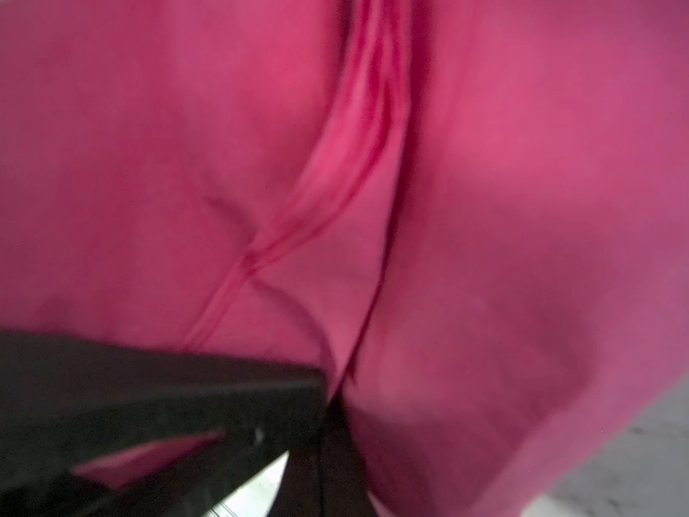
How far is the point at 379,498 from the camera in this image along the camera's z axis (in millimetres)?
70

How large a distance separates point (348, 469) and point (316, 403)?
1.7 cm

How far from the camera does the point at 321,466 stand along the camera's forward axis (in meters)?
0.07

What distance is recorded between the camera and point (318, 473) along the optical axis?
6.6cm

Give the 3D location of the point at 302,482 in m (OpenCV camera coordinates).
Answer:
(-0.009, 0.045, 0.063)

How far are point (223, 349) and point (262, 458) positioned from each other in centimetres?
2.3

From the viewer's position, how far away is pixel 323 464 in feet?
0.22

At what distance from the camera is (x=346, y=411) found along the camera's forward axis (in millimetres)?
78

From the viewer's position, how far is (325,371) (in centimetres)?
6.4

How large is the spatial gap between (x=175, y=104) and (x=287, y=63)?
18 millimetres

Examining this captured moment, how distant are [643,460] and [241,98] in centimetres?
10.2

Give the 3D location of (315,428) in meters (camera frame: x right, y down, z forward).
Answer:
(-0.007, 0.036, 0.067)

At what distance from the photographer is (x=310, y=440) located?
0.243 feet

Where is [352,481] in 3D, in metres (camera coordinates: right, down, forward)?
(0.001, 0.045, 0.064)

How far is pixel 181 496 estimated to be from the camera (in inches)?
2.02

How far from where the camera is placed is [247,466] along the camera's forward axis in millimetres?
56
